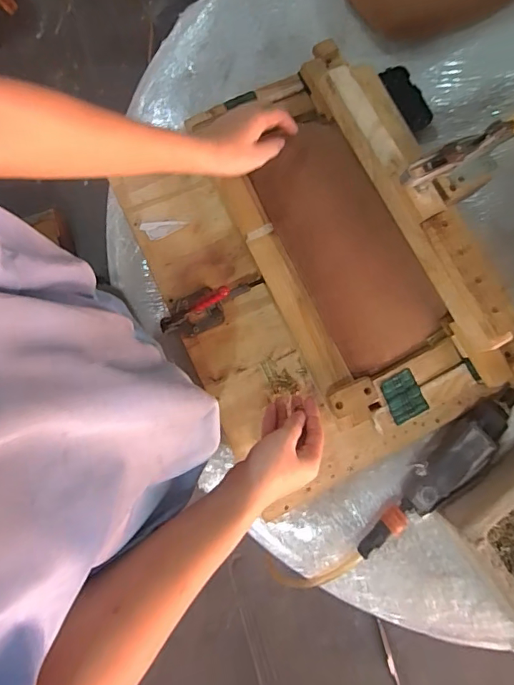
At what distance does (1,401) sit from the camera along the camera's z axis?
21.7 centimetres

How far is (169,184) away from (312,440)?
0.401 meters

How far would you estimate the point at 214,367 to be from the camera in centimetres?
66.2

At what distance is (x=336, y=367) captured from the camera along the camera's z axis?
24.61 inches

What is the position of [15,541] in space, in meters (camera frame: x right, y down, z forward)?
(-0.107, 0.084, 0.227)

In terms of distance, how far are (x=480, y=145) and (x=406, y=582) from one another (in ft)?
1.794

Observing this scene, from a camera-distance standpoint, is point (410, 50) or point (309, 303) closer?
point (309, 303)

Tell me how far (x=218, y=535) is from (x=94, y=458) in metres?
0.198

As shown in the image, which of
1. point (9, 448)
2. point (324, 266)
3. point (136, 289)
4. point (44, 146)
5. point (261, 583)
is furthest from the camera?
point (261, 583)

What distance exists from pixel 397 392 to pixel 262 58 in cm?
55.2

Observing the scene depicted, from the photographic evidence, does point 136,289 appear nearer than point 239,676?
Yes

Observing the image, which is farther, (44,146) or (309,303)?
(309,303)

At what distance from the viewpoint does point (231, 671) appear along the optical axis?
1448mm

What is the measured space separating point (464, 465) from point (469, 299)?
22.1cm

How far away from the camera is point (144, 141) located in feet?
1.486

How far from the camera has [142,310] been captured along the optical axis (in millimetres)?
684

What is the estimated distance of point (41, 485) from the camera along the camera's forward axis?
25.3 cm

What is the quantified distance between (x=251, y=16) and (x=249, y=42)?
56mm

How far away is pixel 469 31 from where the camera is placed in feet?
2.292

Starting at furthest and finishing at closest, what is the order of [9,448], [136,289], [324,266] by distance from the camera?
1. [136,289]
2. [324,266]
3. [9,448]

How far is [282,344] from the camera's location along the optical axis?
2.158 ft

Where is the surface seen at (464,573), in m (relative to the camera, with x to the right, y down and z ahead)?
(0.265, 0.281, 0.663)

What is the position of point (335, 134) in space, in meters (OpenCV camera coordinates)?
(0.114, -0.305, 0.630)
